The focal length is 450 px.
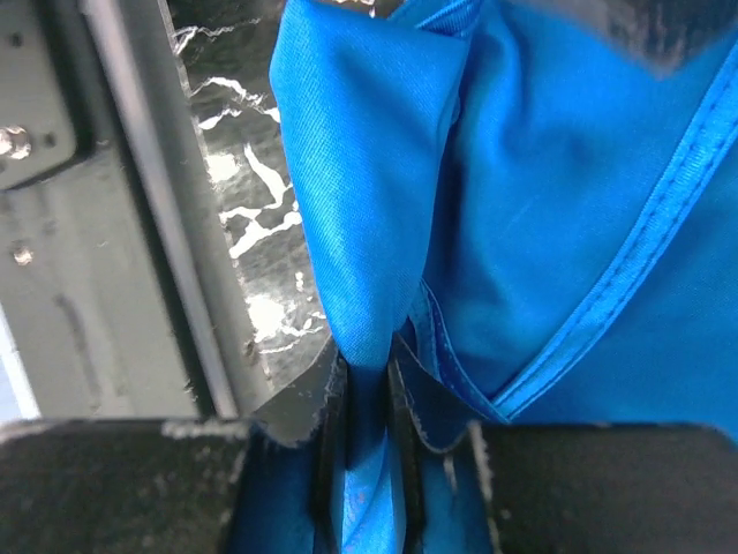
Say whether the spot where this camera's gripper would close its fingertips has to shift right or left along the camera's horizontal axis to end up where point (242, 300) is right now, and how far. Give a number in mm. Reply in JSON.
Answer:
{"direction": "left", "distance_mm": 50}

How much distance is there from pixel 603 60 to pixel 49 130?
0.207 meters

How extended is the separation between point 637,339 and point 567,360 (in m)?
0.018

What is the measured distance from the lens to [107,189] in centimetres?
19.1

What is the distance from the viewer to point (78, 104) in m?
0.183

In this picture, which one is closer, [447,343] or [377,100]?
[377,100]

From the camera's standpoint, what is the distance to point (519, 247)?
0.122 meters

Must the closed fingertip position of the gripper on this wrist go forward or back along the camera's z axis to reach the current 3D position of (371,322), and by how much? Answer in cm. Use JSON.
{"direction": "back", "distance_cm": 4.2}

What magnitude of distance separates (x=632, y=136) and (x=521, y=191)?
2.8 centimetres

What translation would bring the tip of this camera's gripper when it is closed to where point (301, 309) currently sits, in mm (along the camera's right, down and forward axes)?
(-25, -9, 17)

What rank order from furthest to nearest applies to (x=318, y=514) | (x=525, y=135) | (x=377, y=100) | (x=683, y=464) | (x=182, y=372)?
(x=182, y=372) → (x=525, y=135) → (x=377, y=100) → (x=318, y=514) → (x=683, y=464)

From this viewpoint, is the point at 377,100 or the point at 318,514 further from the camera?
the point at 377,100

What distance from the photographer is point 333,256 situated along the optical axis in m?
0.102

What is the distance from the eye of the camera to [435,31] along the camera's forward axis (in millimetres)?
110

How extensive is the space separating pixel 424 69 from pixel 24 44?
0.179 meters

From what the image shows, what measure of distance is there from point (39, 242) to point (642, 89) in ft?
0.817

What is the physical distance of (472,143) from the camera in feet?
0.390

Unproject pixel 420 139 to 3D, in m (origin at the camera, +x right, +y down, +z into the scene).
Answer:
(0.011, -0.033, 0.104)

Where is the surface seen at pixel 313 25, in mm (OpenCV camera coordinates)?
(-12, -49, 85)

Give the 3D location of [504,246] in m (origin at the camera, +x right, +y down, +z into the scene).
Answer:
(0.036, -0.010, 0.123)

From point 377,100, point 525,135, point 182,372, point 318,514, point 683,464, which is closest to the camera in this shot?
point 683,464

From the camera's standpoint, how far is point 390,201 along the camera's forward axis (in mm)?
102

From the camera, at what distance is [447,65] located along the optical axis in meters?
0.103

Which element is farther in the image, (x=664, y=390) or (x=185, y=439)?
(x=664, y=390)

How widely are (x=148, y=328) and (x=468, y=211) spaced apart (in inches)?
6.02

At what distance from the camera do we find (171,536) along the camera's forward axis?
0.094 ft

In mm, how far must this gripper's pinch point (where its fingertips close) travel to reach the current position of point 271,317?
44
